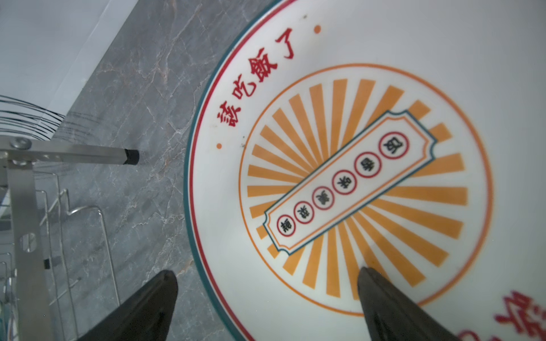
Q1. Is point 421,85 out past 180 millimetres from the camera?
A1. No

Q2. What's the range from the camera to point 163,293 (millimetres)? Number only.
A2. 82

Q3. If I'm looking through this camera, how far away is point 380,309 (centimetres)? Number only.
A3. 7.7

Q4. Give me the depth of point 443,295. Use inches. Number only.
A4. 3.2

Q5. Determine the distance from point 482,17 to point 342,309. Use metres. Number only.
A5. 0.133

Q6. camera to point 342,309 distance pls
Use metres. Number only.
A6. 0.101

